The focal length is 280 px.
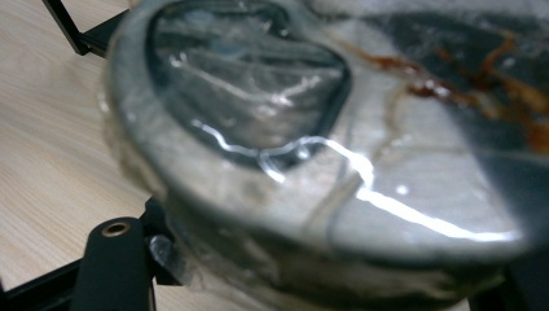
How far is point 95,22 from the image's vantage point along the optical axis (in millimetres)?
315

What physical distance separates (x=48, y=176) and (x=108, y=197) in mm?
48

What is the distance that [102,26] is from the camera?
0.281 metres

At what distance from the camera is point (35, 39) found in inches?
11.24

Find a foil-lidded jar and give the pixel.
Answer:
(311, 161)

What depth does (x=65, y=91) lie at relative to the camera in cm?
24.3

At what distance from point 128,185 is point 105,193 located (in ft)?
0.049

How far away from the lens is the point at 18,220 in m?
0.170

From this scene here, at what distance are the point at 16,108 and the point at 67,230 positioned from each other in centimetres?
13.2

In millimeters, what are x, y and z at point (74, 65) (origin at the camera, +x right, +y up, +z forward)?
(-190, 85, 265)

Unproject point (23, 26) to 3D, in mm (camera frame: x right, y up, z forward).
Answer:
(-265, 136, 297)

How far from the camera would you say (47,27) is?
0.300 meters

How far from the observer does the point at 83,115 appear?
226mm

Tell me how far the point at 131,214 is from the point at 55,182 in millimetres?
62

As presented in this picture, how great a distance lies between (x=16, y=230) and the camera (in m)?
0.167
